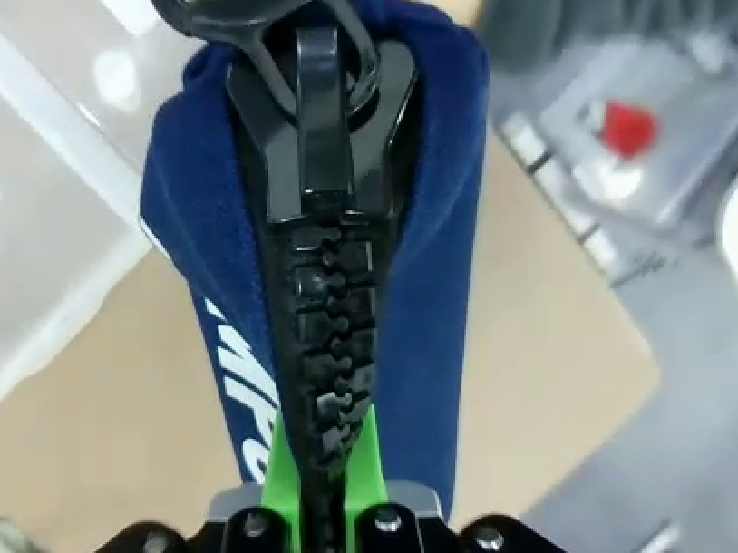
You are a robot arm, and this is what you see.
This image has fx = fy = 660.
Is it the point at (97,408) or the point at (617,102) that's farther from the camera?
(A) the point at (97,408)
(B) the point at (617,102)
B

Depth of the point at (679,320) from the viewer?
(A) 1.7 m
(B) 3.7 m
A

How far is the point at (706,98) from where the picture was taken?
(A) 0.4 m
(B) 1.5 m
(C) 0.7 m
B

What is the distance between the camera and the point at (699,488)?
(A) 2.0 m
(B) 1.0 m
A

From the camera's viewpoint, is the point at (550,530) closer in than the point at (22,417)?
(A) Yes
(B) No
B

What's the 3D distance the point at (706,98) to the point at (550,530)?
(A) 2.2 m
(B) 1.3 m
B

